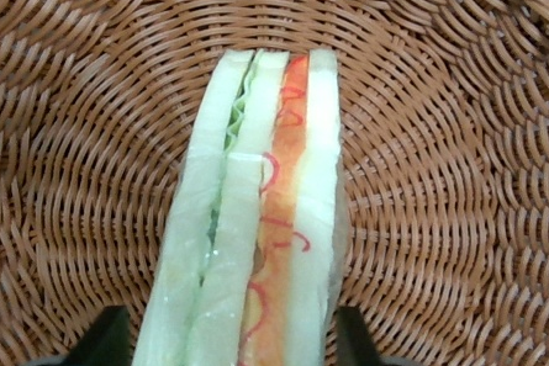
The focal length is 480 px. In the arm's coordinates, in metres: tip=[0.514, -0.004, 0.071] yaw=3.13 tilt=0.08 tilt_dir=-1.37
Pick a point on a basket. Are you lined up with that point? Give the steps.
Basket: pixel (22, 176)
Where the gripper would land: (235, 323)
Gap right in the picture ≈ -0.104 m
Gap up in the picture ≈ 0.045 m
Picture right, in the arm's axes = (cos(yaw), sin(yaw)) = (cos(3.13), sin(3.13)) = (-1.000, 0.012)
Picture up, in the arm's axes = (-sin(yaw), cos(yaw)) = (-0.012, -1.000)
Move = gap right × picture right + gap up × picture up = -0.104 × (-1.000, 0.012) + 0.045 × (-0.012, -1.000) = (0.103, -0.046) m
Target = tip + move = (0.514, -0.004) + (0.103, -0.046) = (0.617, -0.050) m
Length of the move = √(0.103² + (-0.046)²) = 0.113 m
Lined up (within 0.02 m)? 0.113 ≥ 0.02, so no
